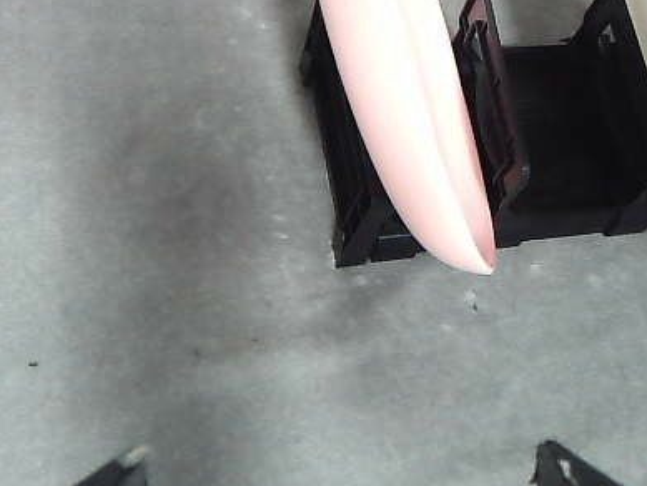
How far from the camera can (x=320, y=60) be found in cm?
39.1

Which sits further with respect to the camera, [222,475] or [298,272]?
[298,272]

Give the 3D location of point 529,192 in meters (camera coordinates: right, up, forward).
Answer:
(0.113, 0.028, 0.413)

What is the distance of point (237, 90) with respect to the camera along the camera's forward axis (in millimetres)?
416

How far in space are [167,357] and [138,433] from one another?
37 millimetres

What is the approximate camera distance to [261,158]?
0.40m

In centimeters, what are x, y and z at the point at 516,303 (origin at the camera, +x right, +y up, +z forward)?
(10.2, -3.2, 39.7)

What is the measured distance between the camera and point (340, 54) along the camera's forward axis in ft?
0.86

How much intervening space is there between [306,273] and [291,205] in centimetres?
3.8

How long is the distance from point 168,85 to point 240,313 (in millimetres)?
131

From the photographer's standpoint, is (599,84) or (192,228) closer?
(192,228)

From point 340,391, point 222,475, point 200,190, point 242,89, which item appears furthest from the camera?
point 242,89

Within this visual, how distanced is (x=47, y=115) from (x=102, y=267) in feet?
0.28

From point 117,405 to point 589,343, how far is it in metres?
0.24

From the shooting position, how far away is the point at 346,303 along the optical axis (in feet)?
1.25

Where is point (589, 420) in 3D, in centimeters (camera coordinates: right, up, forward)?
(13.6, -9.0, 37.8)

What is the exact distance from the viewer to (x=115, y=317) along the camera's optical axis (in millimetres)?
360

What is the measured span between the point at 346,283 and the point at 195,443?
10.9 cm

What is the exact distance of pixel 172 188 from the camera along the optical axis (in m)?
0.39

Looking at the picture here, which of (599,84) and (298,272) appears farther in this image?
(599,84)

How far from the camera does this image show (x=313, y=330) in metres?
0.37

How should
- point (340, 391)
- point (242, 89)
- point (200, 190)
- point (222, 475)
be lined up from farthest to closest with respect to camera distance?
point (242, 89) > point (200, 190) > point (340, 391) > point (222, 475)

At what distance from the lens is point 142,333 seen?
1.178ft
